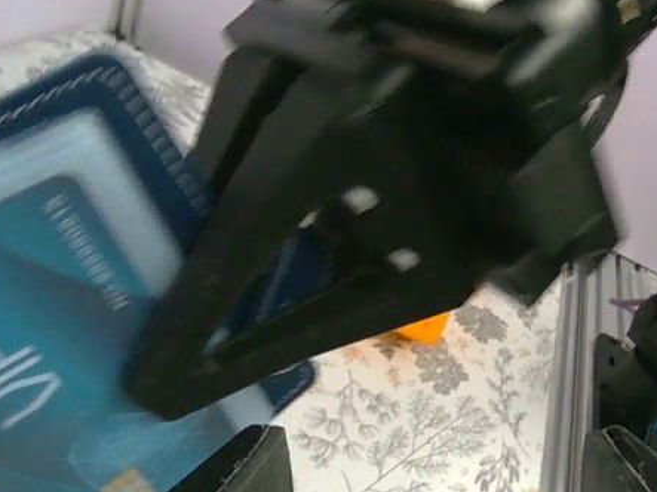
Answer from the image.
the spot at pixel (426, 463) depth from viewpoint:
49.7 cm.
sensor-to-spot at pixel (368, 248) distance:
14.7 cm.
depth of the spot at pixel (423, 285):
14.8 cm.
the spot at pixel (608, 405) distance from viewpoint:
59.3 cm.
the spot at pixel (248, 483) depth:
7.8 cm.
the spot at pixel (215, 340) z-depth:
14.8 cm.
